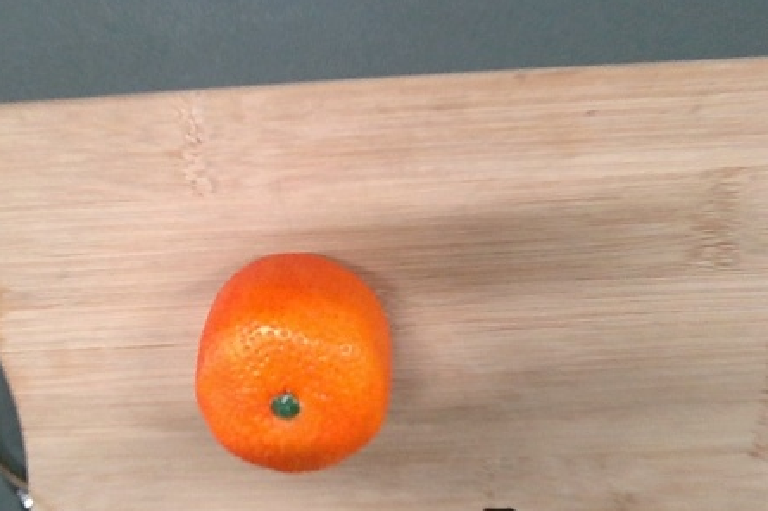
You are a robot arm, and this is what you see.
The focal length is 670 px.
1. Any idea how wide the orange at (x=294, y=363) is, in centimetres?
Best guess: 6.2 cm.
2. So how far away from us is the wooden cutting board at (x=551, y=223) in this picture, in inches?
9.4 in, roughly.
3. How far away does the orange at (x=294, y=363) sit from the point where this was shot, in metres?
About 0.200 m from the camera.
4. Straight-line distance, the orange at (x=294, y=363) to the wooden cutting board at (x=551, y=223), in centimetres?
roughly 10.7 cm
